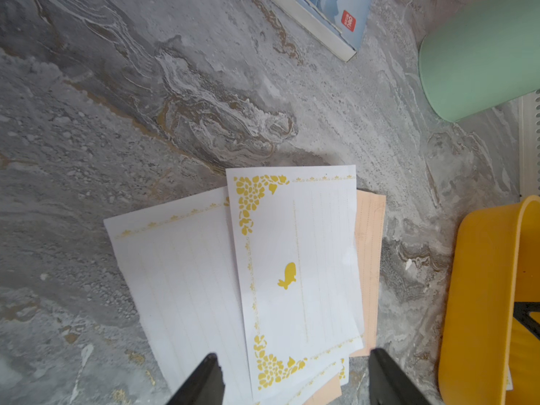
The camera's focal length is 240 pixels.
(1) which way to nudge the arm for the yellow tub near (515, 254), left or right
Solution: right
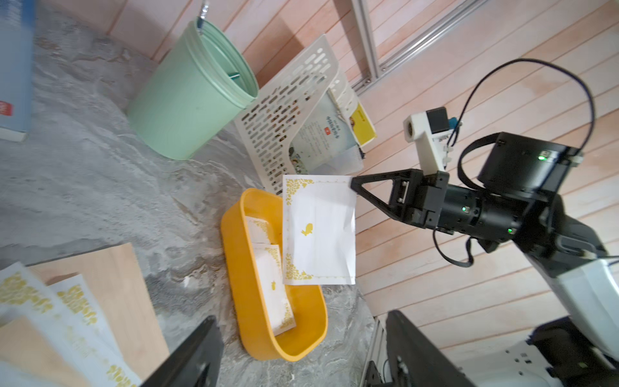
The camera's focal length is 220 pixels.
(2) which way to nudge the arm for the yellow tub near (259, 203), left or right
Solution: left
